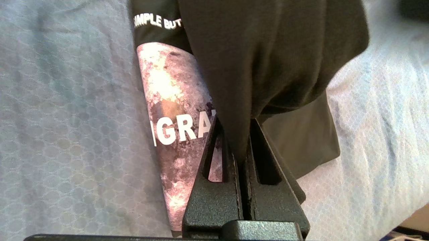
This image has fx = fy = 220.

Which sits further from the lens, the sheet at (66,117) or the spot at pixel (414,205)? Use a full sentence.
Given the spot at pixel (414,205) and the sheet at (66,117), the farther one from the lens is the spot at pixel (414,205).

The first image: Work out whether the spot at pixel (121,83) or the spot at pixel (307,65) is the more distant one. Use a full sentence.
Between the spot at pixel (121,83) and the spot at pixel (307,65), the greater distance from the camera belongs to the spot at pixel (121,83).

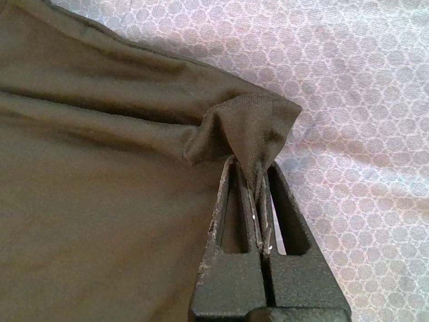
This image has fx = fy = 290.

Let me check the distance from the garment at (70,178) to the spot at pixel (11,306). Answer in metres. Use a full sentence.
The direct distance between the garment at (70,178) and the spot at pixel (11,306) works out to 0.087 m.

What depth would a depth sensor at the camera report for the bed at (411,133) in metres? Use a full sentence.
As far as I can tell, the bed at (411,133) is 0.125 m from the camera.

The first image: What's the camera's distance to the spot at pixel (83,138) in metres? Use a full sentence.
Seen from the camera, the spot at pixel (83,138) lies at a depth of 0.140 m.

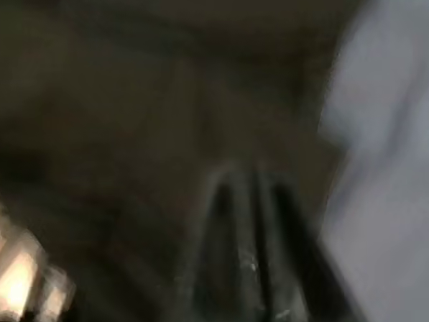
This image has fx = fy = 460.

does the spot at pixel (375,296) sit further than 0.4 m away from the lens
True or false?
false

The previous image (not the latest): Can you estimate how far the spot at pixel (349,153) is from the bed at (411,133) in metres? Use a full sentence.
As the crow flies, the bed at (411,133) to the spot at pixel (349,153) is 0.028 m.

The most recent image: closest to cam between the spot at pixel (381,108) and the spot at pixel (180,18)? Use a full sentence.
Looking at the spot at pixel (381,108) and the spot at pixel (180,18), the camera sits closer to the spot at pixel (381,108).

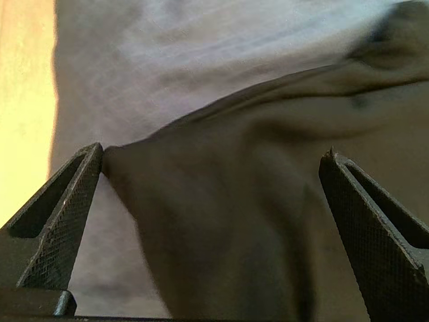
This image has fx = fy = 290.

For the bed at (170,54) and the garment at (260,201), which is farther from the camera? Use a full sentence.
As for the bed at (170,54) and the garment at (260,201), the farther away is the bed.

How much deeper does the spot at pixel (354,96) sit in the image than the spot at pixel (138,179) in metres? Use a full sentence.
How much farther the spot at pixel (354,96) is than the spot at pixel (138,179) from the camera: 0.065 m.

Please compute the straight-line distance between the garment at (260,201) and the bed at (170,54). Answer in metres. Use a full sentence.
In the real scene, the garment at (260,201) and the bed at (170,54) are separated by 0.087 m, point to point.

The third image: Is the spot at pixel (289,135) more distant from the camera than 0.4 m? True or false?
false

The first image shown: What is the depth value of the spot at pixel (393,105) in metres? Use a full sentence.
The spot at pixel (393,105) is at a depth of 0.360 m.

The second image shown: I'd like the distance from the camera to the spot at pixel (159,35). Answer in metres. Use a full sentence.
The distance from the camera to the spot at pixel (159,35) is 0.144 m.

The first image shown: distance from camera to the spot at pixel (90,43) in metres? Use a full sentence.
The estimated depth of the spot at pixel (90,43) from the camera is 0.150 m.

